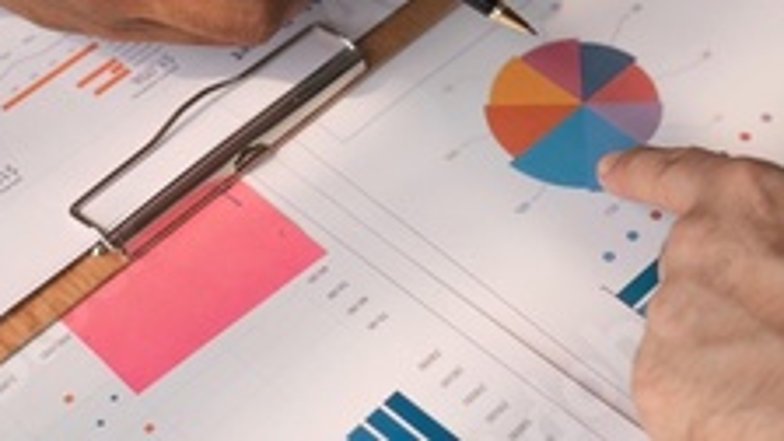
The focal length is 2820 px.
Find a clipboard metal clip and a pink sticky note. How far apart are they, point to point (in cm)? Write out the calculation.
Clipboard metal clip: pixel (211, 155), depth ~ 87.0 cm
Pink sticky note: pixel (194, 285), depth ~ 84.9 cm
Difference across the image ~ 3.7 cm
Depth difference = 87.0 - 84.9 = 2.1 cm
Total distance = sqrt(difference across the image**2 + depth difference**2) = sqrt(3.7**2 + 2.1**2) = 4.3 cm
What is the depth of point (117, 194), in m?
0.865
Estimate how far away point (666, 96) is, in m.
0.892
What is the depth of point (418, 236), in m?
0.860
